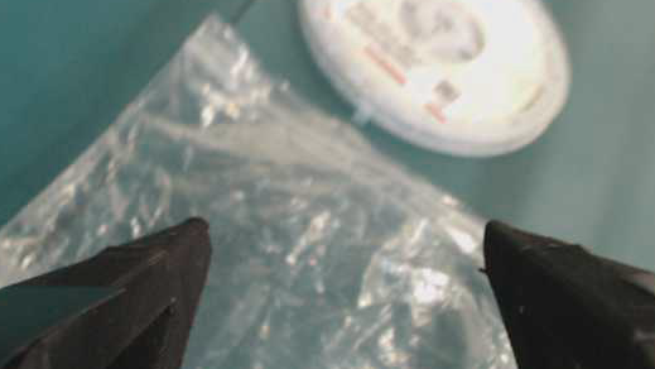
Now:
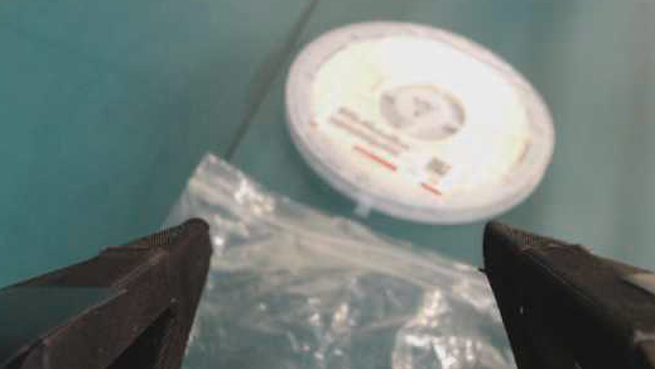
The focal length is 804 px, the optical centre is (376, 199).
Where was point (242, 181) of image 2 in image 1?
[243, 54]
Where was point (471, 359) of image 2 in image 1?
[444, 298]
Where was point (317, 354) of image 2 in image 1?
[289, 258]
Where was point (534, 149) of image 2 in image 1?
[546, 96]
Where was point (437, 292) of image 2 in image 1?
[422, 221]
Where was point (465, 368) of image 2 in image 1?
[436, 305]
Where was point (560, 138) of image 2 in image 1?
[573, 91]
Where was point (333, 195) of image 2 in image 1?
[334, 93]
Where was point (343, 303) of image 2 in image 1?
[325, 211]
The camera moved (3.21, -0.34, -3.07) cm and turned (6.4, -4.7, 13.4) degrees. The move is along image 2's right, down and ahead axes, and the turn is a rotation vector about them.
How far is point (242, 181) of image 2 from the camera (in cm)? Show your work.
Same point in image 1: (243, 54)
Lens distortion: small
Corrected for the turn = (243, 54) rotated by (-6.4, 4.7, -13.4) degrees = (292, 172)
Disparity in x = 292 - 242 = 50 px
Pixels from centre = 292 - 376 = -84 px
Depth = (focal length * move right - pixels from centre * move ahead) / disparity = (804 * 3.21 - (-84) * (-3.07)) / 50 = (2580.84 - 257.88) / 50 = 2322.96 / 50 = 46.5 cm
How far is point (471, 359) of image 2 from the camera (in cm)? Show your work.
Same point in image 1: (444, 298)
Lens distortion: small
Corrected for the turn = (444, 298) rotated by (-6.4, 4.7, -13.4) degrees = (545, 365)
Disparity in x = 545 - 471 = 74 px
Pixels from centre = 545 - 376 = 169 px
Depth = (focal length * move right - pixels from centre * move ahead) / disparity = (804 * 3.21 - 169 * (-3.07)) / 74 = (2580.84 - (-518.83)) / 74 = 3099.67 / 74 = 41.9 cm
